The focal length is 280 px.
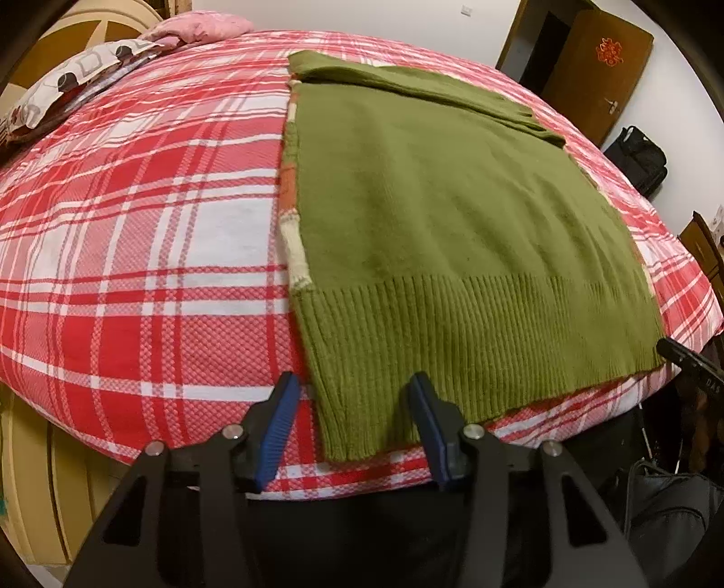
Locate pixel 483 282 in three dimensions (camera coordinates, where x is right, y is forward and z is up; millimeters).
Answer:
(70, 138, 14)

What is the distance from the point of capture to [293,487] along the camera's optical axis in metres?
0.111

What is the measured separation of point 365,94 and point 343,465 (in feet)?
1.016

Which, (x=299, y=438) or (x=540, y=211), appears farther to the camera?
(x=540, y=211)

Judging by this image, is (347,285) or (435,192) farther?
(435,192)

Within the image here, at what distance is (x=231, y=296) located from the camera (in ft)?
0.398

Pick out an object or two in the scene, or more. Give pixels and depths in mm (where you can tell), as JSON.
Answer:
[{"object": "black bag", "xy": [642, 158]}, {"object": "brown door", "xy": [597, 68]}, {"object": "green knitted sweater", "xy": [444, 217], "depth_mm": 148}, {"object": "pink cloth", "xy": [198, 27]}, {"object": "red plaid bed", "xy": [135, 235], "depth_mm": 120}]

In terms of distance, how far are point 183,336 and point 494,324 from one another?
0.513ft

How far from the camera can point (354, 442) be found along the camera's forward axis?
0.365ft

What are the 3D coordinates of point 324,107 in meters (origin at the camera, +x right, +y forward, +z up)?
(-0.024, 0.182, 0.163)

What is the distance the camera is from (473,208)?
15.6 cm

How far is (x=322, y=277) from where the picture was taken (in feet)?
0.412

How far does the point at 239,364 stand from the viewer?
11.5 cm

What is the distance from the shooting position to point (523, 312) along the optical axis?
0.138m

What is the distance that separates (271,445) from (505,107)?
0.518 metres

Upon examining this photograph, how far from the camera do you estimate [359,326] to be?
0.123m

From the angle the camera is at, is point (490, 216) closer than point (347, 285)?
No

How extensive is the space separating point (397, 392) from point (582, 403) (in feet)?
0.509
